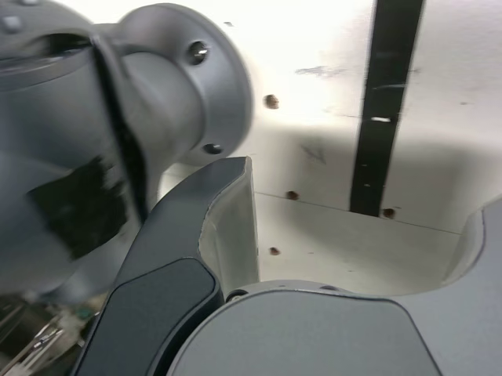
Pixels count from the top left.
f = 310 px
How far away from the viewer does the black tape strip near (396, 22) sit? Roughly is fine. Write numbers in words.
Fourteen centimetres
